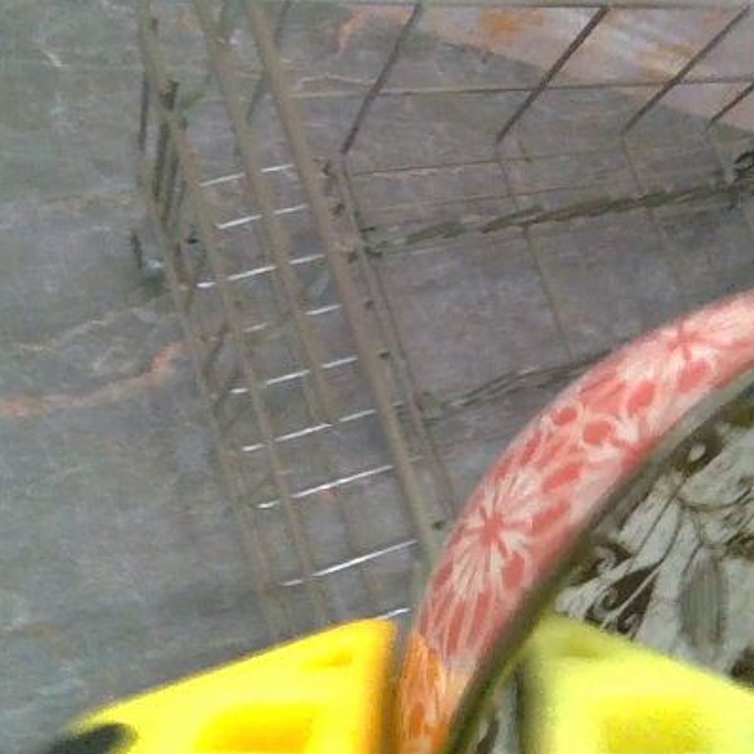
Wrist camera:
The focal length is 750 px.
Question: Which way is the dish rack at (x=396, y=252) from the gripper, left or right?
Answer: I'd say left.

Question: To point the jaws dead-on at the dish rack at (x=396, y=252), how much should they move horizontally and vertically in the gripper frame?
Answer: Move the gripper 1.4 in left and 2.5 in down.

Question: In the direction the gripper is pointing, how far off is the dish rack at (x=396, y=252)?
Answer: Looks like 15.5 in.

